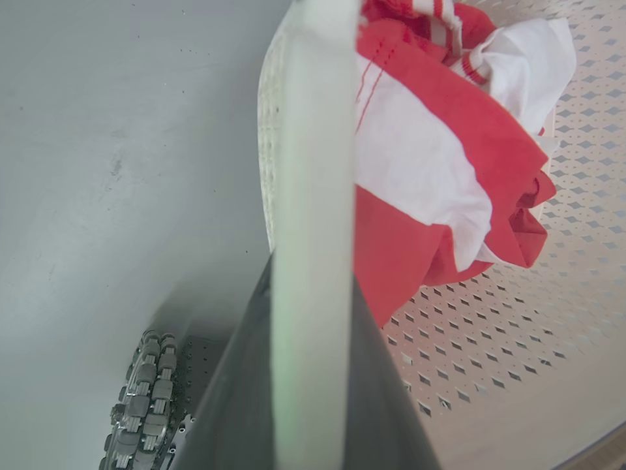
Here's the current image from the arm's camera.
**Question:** Please determine how far apart the surface at <83, 377> and the surface at <203, 211> are. In cm, please.
**Answer:** It comes to 31.7 cm.

**Question:** Please determine how far apart the surface at <137, 275> and the surface at <225, 215> are. In cm, please.
**Answer:** It comes to 15.0 cm.

**Question:** Please determine how far apart the surface at <207, 202> and the surface at <229, 252> are. In cm, please.
**Answer:** It comes to 8.4 cm.

**Question:** the surface at <203, 211> or the surface at <493, 215> nearer to camera
**Answer:** the surface at <493, 215>

**Question:** Tell me the distance from the viewpoint to the surface at <229, 252>. In cm, please.
**Answer:** It's 48.4 cm away.

**Question:** What distance is the surface at <83, 377> from the camera at? In cm, please.
**Answer:** About 48.2 cm.

